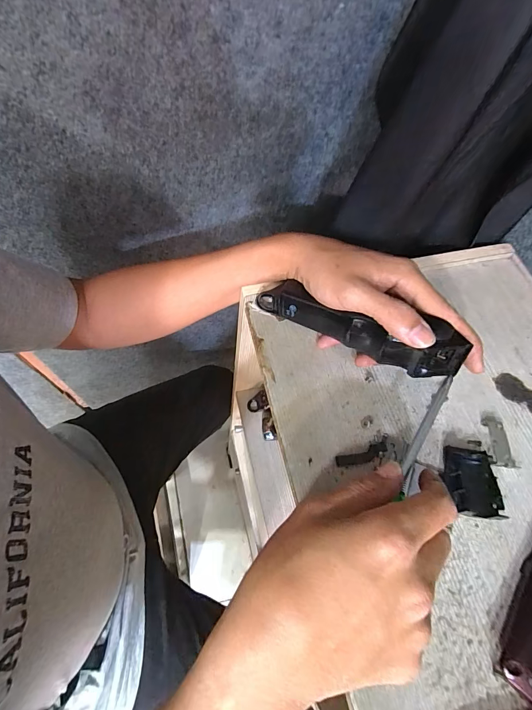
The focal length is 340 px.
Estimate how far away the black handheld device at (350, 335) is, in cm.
30.4
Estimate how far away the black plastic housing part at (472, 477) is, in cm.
27.0
